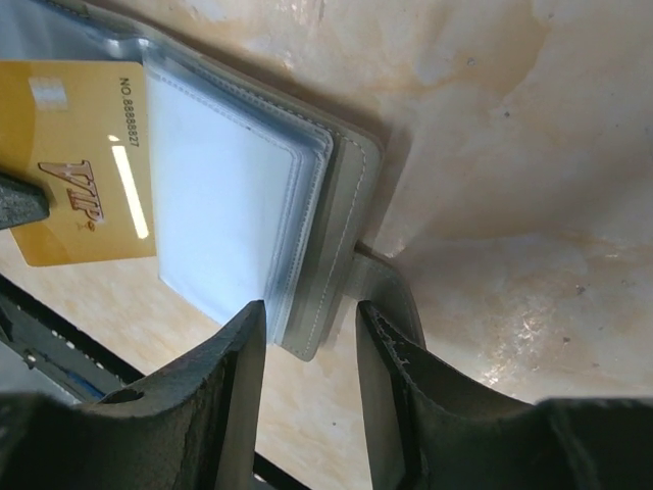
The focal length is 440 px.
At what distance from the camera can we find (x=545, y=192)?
3.97 inches

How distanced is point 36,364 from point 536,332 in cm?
49.0

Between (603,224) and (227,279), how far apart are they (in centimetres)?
11.5

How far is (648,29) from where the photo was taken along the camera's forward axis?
0.250 feet

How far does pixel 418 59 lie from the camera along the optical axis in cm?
9.8

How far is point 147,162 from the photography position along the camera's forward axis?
0.15m

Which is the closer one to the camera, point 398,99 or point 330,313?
point 398,99

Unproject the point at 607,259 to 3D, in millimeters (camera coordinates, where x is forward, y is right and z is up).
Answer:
(102, 65, -3)

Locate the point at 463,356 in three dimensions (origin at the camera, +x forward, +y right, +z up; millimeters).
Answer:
(143, 45, -36)

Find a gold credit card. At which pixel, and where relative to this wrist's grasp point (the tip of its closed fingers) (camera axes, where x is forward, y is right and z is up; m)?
[58, 143], offset (-0.008, -0.081, 0.054)

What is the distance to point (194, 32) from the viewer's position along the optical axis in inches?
4.89

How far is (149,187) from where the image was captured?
15.8 cm

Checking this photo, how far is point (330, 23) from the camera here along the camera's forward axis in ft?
0.34

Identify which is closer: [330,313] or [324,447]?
[330,313]

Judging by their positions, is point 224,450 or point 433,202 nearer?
point 224,450

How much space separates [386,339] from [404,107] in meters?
0.06

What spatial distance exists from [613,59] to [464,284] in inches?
2.60

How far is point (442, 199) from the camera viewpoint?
0.12 metres
